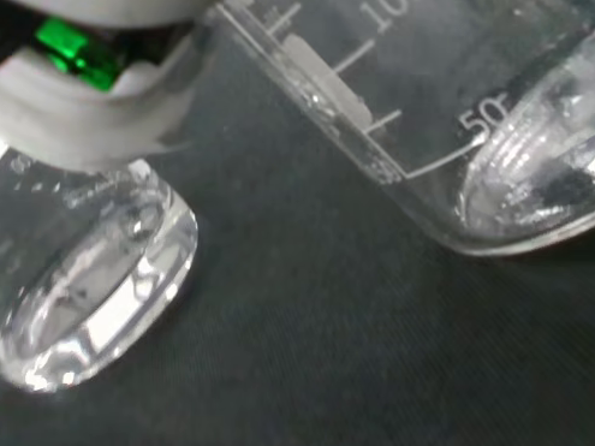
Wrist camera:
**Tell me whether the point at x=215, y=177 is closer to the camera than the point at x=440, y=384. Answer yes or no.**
No.

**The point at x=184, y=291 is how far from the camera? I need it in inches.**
7.1 inches.

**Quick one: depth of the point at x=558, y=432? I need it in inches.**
3.6 inches.

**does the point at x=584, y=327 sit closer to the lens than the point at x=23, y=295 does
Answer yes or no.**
Yes.

